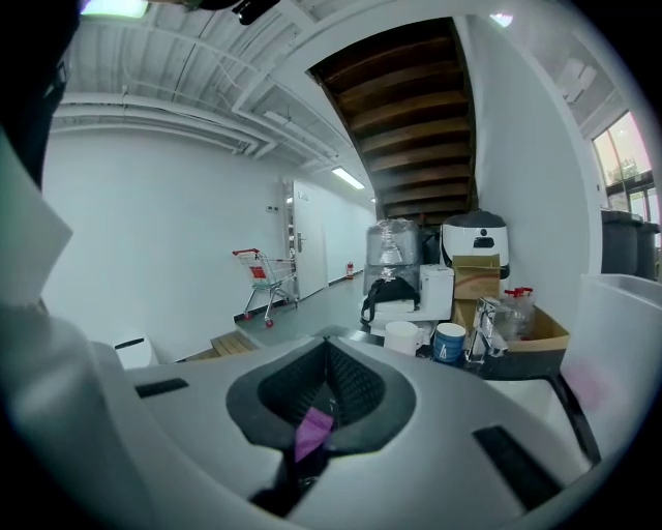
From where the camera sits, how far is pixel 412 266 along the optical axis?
4.236 feet

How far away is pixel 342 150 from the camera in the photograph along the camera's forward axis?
2.215 meters

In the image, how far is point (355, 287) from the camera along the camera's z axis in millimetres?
3257

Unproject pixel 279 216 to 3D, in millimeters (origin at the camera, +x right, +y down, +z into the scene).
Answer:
(-768, -691, 2316)

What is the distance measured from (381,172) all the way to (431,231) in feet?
3.366

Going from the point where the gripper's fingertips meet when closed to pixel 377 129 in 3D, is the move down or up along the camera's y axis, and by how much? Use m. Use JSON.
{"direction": "up", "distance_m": 1.445}

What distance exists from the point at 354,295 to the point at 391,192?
1802 mm

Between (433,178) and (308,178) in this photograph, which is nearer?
(433,178)

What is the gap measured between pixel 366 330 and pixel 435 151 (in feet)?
6.816

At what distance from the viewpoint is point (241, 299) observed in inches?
71.30

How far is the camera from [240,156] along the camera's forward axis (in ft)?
5.620

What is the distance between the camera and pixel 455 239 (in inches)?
39.80

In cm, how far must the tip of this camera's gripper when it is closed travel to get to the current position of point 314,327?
170.7

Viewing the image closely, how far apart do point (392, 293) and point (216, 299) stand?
1.837 m

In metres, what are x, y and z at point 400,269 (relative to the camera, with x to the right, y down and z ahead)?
(0.639, 0.075, 1.317)

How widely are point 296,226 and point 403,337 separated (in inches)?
92.18

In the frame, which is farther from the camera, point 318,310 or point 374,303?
point 318,310

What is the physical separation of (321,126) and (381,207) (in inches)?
57.09

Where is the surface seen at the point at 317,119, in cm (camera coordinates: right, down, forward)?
(-15.9, -185.5, 162.2)

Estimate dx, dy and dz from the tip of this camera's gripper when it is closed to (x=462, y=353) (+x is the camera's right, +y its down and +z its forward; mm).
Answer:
(364, 194, 197)

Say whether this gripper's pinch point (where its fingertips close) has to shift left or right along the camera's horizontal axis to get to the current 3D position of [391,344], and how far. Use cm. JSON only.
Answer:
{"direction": "right", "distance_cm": 16.2}

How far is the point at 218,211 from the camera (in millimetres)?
1575

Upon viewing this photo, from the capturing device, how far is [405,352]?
32.5 cm

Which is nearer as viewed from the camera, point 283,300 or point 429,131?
point 429,131

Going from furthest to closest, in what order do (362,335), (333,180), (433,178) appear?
(333,180) > (433,178) > (362,335)

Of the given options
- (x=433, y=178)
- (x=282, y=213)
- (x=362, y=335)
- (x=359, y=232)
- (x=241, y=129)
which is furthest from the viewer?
(x=359, y=232)

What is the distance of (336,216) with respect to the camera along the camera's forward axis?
3606 mm
